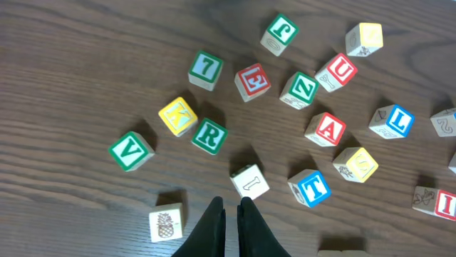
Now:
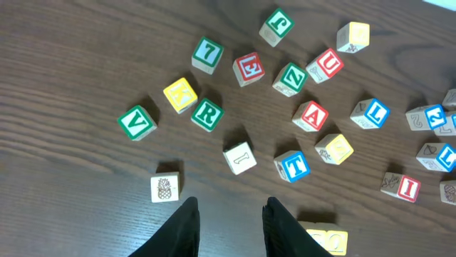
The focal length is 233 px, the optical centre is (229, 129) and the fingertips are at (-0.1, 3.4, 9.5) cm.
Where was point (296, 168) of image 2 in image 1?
[315, 190]
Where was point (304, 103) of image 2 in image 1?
[317, 115]
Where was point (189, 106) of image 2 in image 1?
[188, 128]
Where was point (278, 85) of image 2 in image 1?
[287, 97]
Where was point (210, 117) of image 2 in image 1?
[212, 139]
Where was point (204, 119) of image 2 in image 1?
[206, 142]
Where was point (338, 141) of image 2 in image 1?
[359, 156]
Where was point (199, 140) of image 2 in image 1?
[202, 165]
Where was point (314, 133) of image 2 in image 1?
[331, 147]
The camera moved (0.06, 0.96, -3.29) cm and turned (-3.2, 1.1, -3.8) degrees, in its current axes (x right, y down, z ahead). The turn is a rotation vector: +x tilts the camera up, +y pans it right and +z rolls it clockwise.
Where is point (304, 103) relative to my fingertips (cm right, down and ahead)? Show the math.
In image 1: (317, 115)
Lens distortion: small
With the camera's turn undone = (317, 115) rotated by (3.2, -1.1, 3.8) degrees = (313, 108)
Disparity in x = 313 − 304 = 9 px, too small to triangulate
Depth by eye ≈ 31.3 cm
Right of the camera = (x − centre x) × depth / focal length = (304 − 229) × 31.3 / 233 = 10.1 cm
Down from the camera = (y − centre y) × depth / focal length = (103 − 129) × 31.3 / 233 = -3.5 cm
Offset = (right, down, depth) − fingertips = (10.1, -3.5, 31.3) − (-0.1, 3.4, 9.5) = (10.2, -6.9, 21.8) cm
Between the fingers? no
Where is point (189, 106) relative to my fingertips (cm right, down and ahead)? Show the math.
In image 1: (188, 128)
Lens distortion: small
With the camera's turn undone = (188, 128) rotated by (3.2, -1.1, 3.8) degrees = (184, 112)
Disparity in y = 112 − 106 = 6 px, too small to triangulate
Depth by eye ≈ 29.4 cm
Right of the camera = (x − centre x) × depth / focal length = (189 − 229) × 29.4 / 233 = -5.0 cm
Down from the camera = (y − centre y) × depth / focal length = (106 − 129) × 29.4 / 233 = -2.9 cm
Offset = (right, down, depth) − fingertips = (-5.0, -2.9, 29.4) − (-0.1, 3.4, 9.5) = (-4.9, -6.3, 19.9) cm
Between the fingers? no
